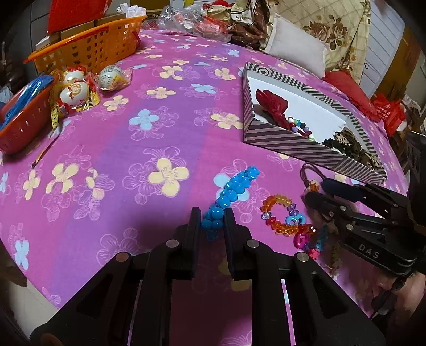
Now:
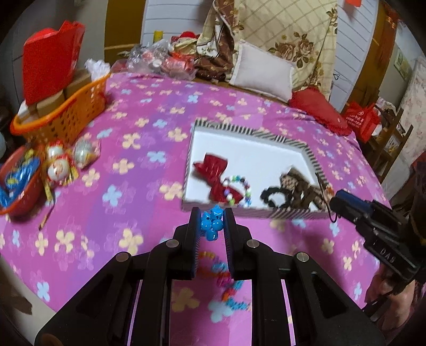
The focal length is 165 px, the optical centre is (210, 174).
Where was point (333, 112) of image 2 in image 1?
[364, 97]
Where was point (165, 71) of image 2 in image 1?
[198, 32]
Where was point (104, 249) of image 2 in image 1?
[123, 186]
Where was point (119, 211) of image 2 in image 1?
[154, 136]
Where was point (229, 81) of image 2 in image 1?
[263, 50]
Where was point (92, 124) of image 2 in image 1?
[120, 62]
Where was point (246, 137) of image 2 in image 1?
[296, 90]
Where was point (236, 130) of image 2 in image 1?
[287, 80]
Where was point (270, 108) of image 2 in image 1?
[309, 77]
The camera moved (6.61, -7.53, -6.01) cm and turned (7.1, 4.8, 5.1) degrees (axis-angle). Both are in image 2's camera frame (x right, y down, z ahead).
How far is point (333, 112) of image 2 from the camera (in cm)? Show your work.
Same point in image 1: (364, 97)
Lens distortion: too large to triangulate
Depth by eye ~ 70.9 cm
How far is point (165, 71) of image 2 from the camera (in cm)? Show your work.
Same point in image 1: (198, 32)
Lens distortion: too large to triangulate
Depth by eye ~ 72.8 cm
